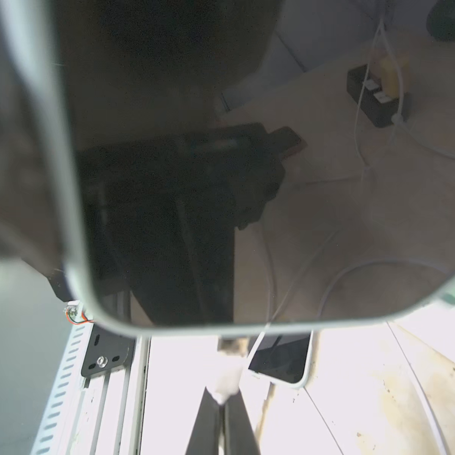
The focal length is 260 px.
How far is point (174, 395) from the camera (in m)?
0.272
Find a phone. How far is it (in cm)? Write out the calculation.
Pixel: (281, 361)
Endpoints: (255, 352), (309, 360)
Size in the image = √((309 - 255)² + (360 - 352)²) = 55 px
Physical size ≈ 5.2 cm
Depth = focal length · physical size / size in the image = 260 · 5.2 / 55 = 24.6 cm
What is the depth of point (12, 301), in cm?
49.1
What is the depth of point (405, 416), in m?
0.199
